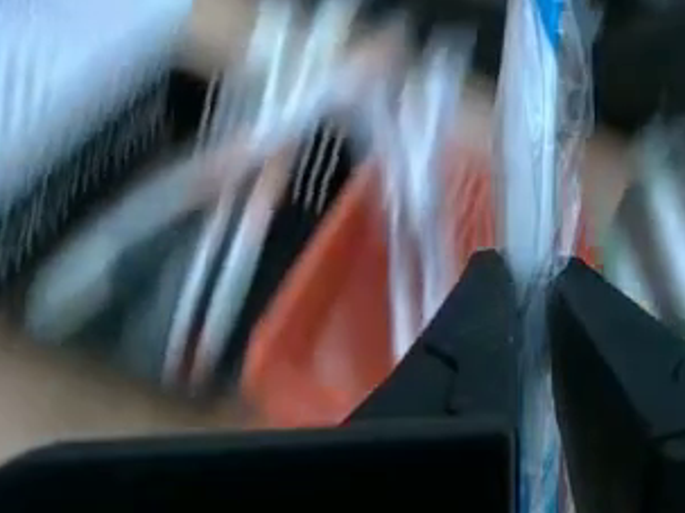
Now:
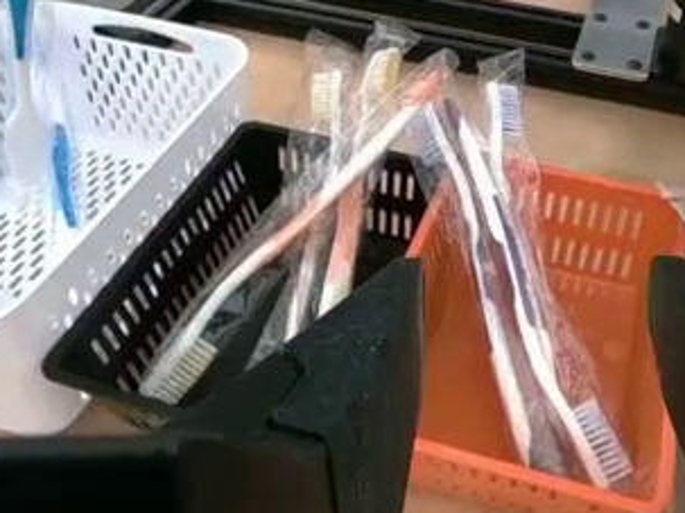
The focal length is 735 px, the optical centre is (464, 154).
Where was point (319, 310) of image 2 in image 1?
[232, 261]
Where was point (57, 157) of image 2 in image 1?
out of view
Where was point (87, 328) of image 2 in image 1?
out of view
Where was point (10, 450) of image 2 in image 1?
on the gripper
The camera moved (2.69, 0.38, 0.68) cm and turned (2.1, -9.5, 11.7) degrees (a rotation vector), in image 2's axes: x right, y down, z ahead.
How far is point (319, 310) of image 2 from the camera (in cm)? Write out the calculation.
Same point in image 1: (232, 261)
Lens distortion: small
With the camera's turn undone = (232, 261) rotated by (-2.1, 9.5, -11.7) degrees = (387, 316)
Parallax in x = 387 - 319 = 68 px
Pixels from centre = 387 - 464 = -77 px
Depth = (focal length * move right - pixels from centre * move ahead) / parallax = (735 * 2.69 - (-77) * 0.68) / 68 = (1977.15 - (-52.36)) / 68 = 2029.51 / 68 = 29.8 cm
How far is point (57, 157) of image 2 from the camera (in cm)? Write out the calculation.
Same point in image 1: out of view, so can't triangulate
Depth ~ 34.9 cm
